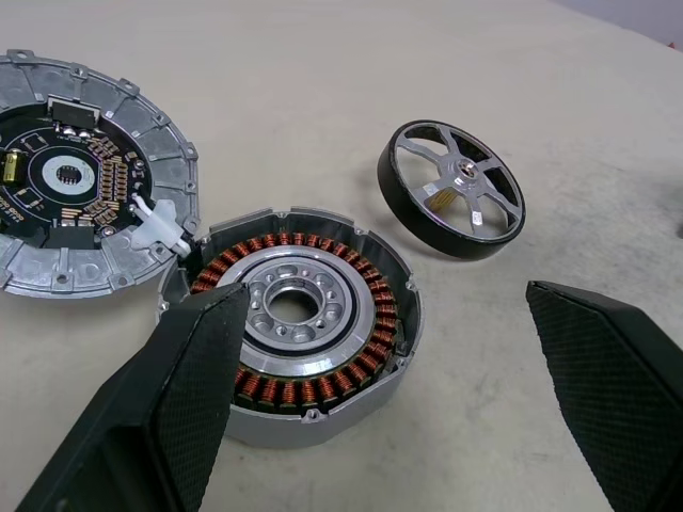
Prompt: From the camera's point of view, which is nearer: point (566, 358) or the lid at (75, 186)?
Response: point (566, 358)

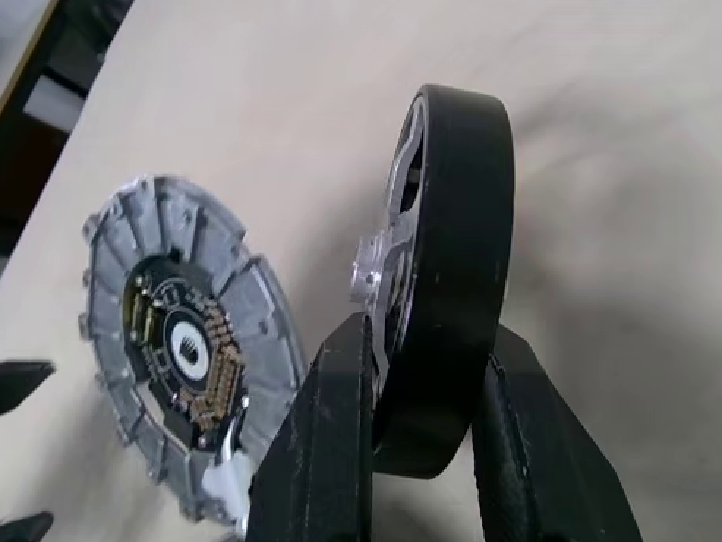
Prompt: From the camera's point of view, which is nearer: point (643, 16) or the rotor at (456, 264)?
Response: rotor at (456, 264)

